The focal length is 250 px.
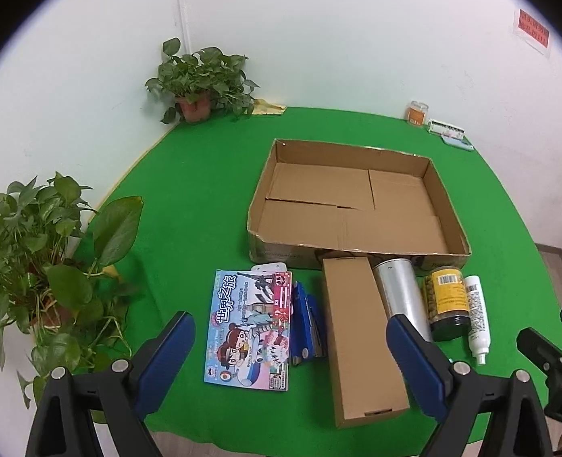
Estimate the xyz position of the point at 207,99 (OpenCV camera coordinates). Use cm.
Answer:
(-31.1, -54.2, 91.1)

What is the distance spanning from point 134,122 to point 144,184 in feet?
1.038

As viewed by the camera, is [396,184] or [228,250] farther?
[396,184]

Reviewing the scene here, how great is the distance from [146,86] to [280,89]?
578mm

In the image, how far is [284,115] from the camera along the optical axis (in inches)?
38.40

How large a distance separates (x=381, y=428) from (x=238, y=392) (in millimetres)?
233

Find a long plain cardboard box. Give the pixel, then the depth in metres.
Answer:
(362, 339), 0.285 metres

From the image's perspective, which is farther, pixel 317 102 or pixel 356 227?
pixel 317 102

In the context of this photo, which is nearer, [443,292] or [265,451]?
[265,451]

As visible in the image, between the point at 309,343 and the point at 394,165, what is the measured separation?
0.531m

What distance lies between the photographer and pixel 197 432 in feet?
0.878

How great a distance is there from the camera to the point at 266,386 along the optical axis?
30.6 cm

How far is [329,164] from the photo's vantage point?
0.662 metres

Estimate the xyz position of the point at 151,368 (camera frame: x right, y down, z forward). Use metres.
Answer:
(-0.046, 0.048, 0.067)

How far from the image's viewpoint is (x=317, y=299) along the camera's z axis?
0.412 metres

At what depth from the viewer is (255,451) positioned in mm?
251

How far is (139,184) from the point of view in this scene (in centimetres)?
68.9

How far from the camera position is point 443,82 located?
0.769 m
